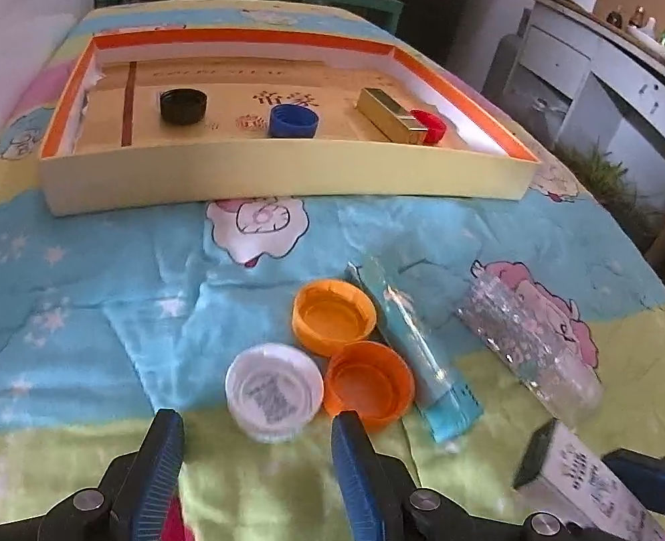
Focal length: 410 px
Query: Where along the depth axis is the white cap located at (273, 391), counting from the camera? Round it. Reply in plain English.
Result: Relative to the camera, the white cap located at (273, 391) sits at a depth of 13 cm.
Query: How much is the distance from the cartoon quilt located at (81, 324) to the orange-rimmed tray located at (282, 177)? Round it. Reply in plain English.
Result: distance from the cartoon quilt located at (81, 324) to the orange-rimmed tray located at (282, 177) is roughly 12 cm
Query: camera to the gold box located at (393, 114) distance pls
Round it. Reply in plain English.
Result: Measured from the camera, the gold box located at (393, 114) is 28 cm away.
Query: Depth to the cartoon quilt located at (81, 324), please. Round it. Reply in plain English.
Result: The z-distance from the camera to the cartoon quilt located at (81, 324) is 13 cm.
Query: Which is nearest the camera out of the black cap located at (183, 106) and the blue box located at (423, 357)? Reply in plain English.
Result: Of the black cap located at (183, 106) and the blue box located at (423, 357), the lower depth value goes to the blue box.
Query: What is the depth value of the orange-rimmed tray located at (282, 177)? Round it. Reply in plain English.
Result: In this image, the depth of the orange-rimmed tray located at (282, 177) is roughly 20 cm.
